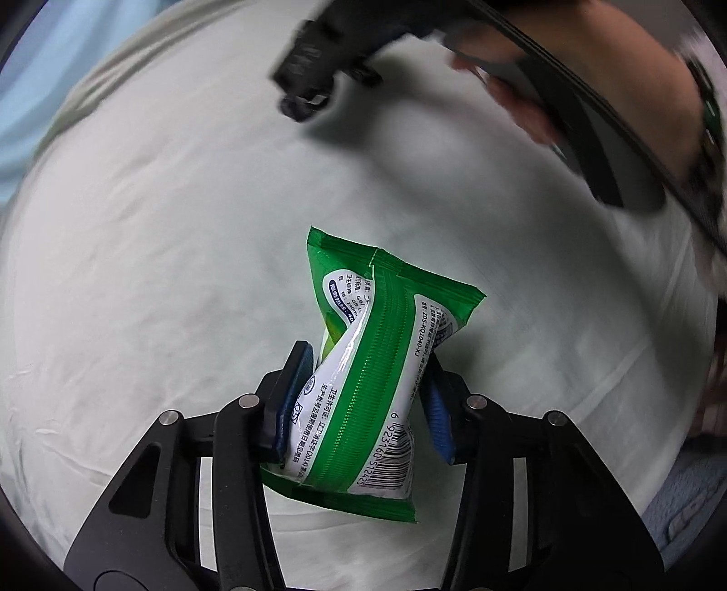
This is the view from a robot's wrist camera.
How far from the camera would you say the pale green bedsheet at <159, 272> is (centimetres)? A rough figure will do.
Answer:
Roughly 14 cm.
the green wipes packet at <376, 372> further than 5.4 cm from cam
Yes or no?
Answer:
Yes.
I wonder if the spot at pixel <343, 468> is further away from the camera than the spot at pixel <351, 205>. Yes or no?
Answer:
No.
Which has the larger distance to the camera, the spot at pixel <339, 391> or the spot at pixel <485, 137>?
Answer:
The spot at pixel <485, 137>.
Please compute the straight-line distance between the spot at pixel <343, 468> and the green wipes packet at <376, 372>. I need it in centimetres. A rough figure will do.
Answer:
Roughly 3 cm.
